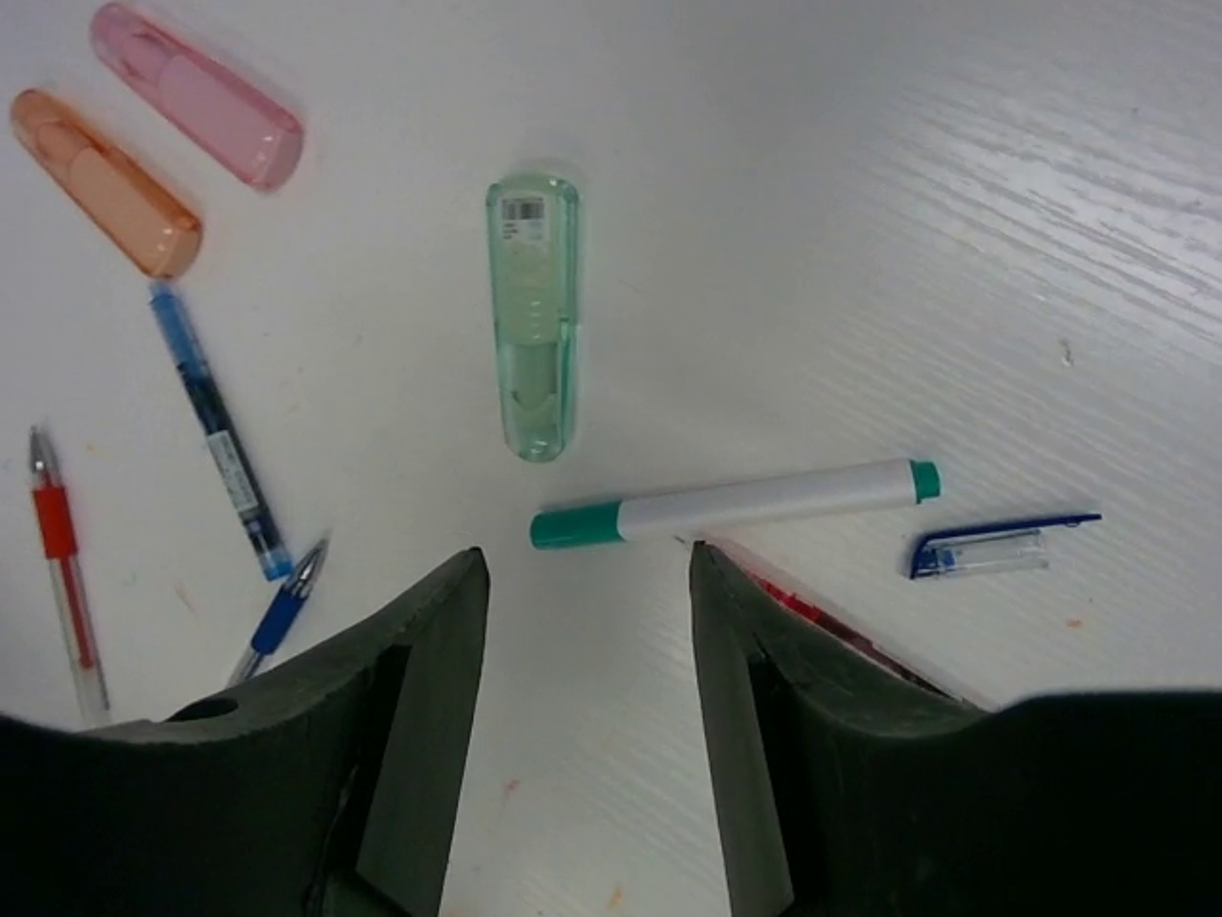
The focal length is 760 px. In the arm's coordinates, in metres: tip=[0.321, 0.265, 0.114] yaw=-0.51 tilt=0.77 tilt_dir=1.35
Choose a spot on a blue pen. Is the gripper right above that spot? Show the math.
Blue pen: pixel (231, 459)
Spot straight below the gripper: (673, 487)
Offset right in the image: about -0.159 m
Offset up in the image: about 0.005 m
Image right, in the arm's axes = (cos(yaw), sin(yaw)) = (cos(-0.51), sin(-0.51)) = (0.873, -0.488)
Image up, in the arm's axes = (-sin(yaw), cos(yaw)) = (0.488, 0.873)
Move = offset right * image right + offset up * image up = -0.159 * (0.873, -0.488) + 0.005 * (0.488, 0.873) = (-0.136, 0.082) m
New position = tip + move = (0.321, 0.265) + (-0.136, 0.082) = (0.185, 0.347) m
Distance to move = sqrt((-0.136)^2 + 0.082^2) = 0.159 m
Lined up (within 0.02 m)? 0.159 >= 0.02, so no
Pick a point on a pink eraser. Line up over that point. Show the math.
Pink eraser: pixel (252, 134)
Spot straight below the gripper: (673, 487)
Offset right in the image: about -0.130 m
Offset up in the image: about 0.110 m
Image right, in the arm's axes = (cos(yaw), sin(yaw)) = (cos(-0.51), sin(-0.51)) = (0.873, -0.488)
Image up, in the arm's axes = (-sin(yaw), cos(yaw)) = (0.488, 0.873)
Move = offset right * image right + offset up * image up = -0.130 * (0.873, -0.488) + 0.110 * (0.488, 0.873) = (-0.060, 0.159) m
New position = tip + move = (0.321, 0.265) + (-0.060, 0.159) = (0.261, 0.424) m
Distance to move = sqrt((-0.060)^2 + 0.159^2) = 0.170 m
Lined up to begin with (within 0.02 m)? 0.170 >= 0.02, so no
